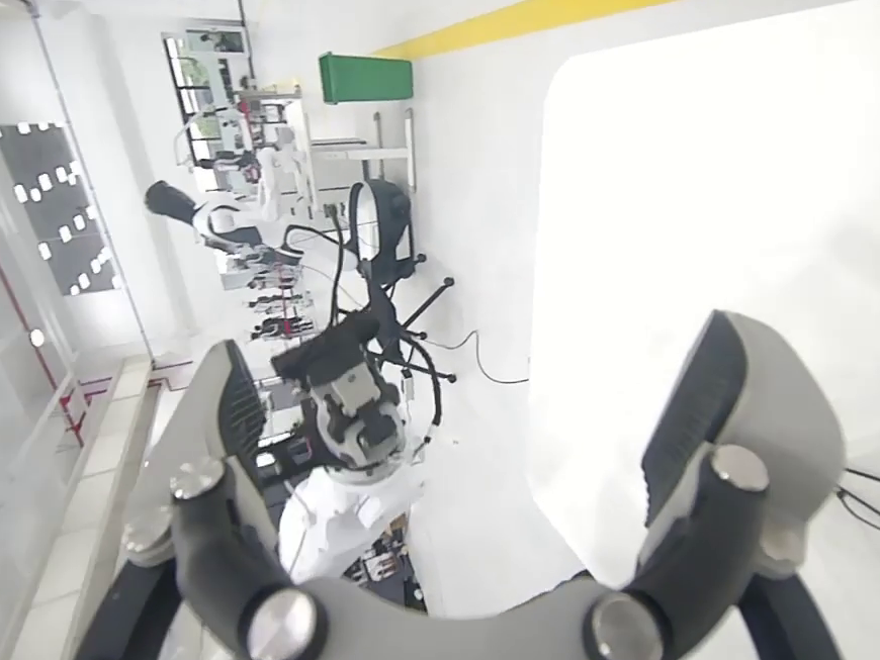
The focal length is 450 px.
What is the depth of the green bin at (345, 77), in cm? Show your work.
Physical size ≈ 50.1 cm
Opposite edges: (320, 79), (411, 74)
Apparent size = √((411 - 320)² + (79 - 74)²) = 91 px
Distance = focal length × physical size / apparent size = 450 × 50.1 / 91 = 247.7 cm
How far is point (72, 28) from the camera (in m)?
6.185
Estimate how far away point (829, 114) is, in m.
0.259
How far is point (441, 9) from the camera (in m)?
2.118
